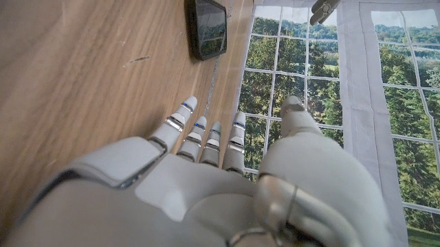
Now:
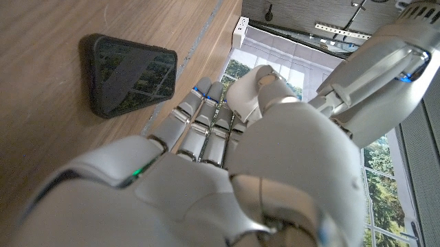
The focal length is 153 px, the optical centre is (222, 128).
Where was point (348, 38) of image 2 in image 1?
out of view
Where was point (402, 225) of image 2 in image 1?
out of view
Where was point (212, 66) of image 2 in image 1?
[243, 26]
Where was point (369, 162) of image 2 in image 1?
[427, 81]
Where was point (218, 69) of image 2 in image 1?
[246, 29]
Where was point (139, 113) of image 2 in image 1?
[209, 64]
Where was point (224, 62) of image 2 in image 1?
[249, 23]
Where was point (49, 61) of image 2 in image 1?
[176, 15]
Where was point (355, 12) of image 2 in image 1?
out of view
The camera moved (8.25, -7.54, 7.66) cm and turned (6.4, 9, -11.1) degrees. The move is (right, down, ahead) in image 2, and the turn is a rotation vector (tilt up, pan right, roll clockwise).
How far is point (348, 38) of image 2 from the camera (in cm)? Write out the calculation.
In image 1: out of view, so can't triangulate
Depth ≈ 153.8 cm
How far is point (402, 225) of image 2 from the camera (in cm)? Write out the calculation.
In image 1: out of view, so can't triangulate
Depth ≈ 50.5 cm
